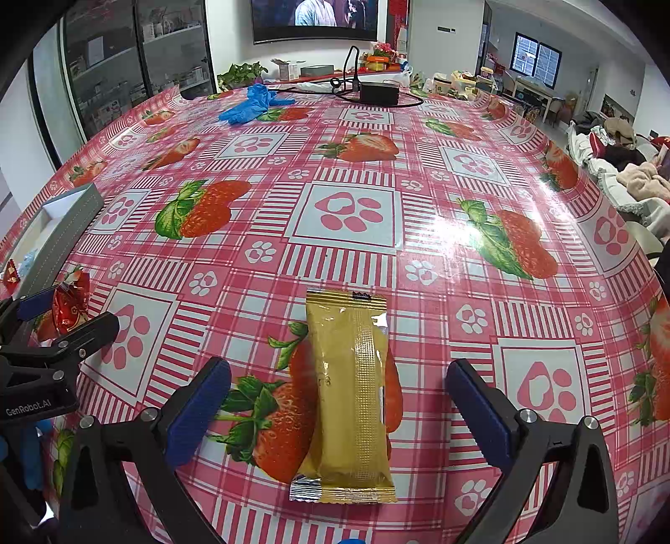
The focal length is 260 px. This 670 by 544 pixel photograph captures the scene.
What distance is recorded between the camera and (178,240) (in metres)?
0.162

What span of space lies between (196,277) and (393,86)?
0.432 meters

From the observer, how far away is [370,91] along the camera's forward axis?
1.116 feet

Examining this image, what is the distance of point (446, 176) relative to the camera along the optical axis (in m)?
0.211

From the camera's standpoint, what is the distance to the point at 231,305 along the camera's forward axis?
131mm

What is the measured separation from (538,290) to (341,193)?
0.160 m

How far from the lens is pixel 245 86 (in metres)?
1.470

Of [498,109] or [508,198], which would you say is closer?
[508,198]

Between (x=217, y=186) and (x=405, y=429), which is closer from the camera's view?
(x=405, y=429)

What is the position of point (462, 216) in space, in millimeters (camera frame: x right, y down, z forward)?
(94, -52, 175)

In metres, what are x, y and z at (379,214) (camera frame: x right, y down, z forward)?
(0.029, -0.050, 0.174)

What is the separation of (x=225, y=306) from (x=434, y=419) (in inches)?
4.68

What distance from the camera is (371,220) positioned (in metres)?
0.169

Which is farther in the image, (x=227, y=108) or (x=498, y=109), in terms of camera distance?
(x=227, y=108)

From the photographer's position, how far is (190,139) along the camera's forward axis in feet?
0.940

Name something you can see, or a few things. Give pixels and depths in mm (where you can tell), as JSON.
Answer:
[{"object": "red packet", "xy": [69, 306]}, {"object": "plant", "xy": [241, 73], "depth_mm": 1366}, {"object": "box", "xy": [63, 234]}, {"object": "gold snack bar", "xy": [352, 393], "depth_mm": 91}]

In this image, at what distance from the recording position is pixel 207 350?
11.5cm

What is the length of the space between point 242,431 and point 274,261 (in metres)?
0.095
